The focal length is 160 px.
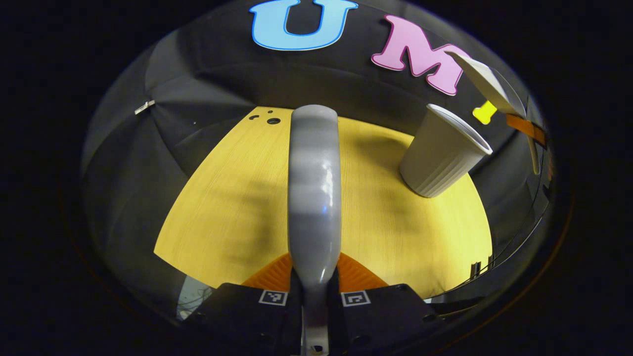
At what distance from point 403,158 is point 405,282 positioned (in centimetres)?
40.9

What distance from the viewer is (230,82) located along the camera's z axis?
44.5 cm

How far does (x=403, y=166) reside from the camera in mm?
445

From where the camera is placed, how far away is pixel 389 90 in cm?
42.6

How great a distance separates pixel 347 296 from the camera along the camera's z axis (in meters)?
0.06

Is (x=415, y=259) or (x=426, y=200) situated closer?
(x=415, y=259)

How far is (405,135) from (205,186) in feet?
2.64

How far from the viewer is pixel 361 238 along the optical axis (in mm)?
319

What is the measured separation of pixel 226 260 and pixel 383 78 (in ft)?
2.34

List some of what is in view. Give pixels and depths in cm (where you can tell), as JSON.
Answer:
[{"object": "dustpan", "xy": [487, 79]}, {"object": "yellow wooden desktop", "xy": [232, 198], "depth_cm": 35.1}, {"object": "small grey broom", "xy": [314, 188], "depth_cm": 10.7}, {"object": "pale ribbed garbage bin", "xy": [440, 155], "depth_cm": 29.4}]

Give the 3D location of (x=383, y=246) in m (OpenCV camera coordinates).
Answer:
(0.152, 0.167, 0.307)

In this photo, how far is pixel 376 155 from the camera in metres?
0.50

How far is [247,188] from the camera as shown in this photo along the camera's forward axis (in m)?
0.37

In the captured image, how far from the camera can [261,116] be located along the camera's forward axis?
59.6 centimetres

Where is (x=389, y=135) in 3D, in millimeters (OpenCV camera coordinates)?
(311, -222, 596)

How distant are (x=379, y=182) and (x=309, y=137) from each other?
363mm

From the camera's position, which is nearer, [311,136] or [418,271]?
[311,136]

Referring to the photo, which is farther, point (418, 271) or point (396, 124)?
point (396, 124)
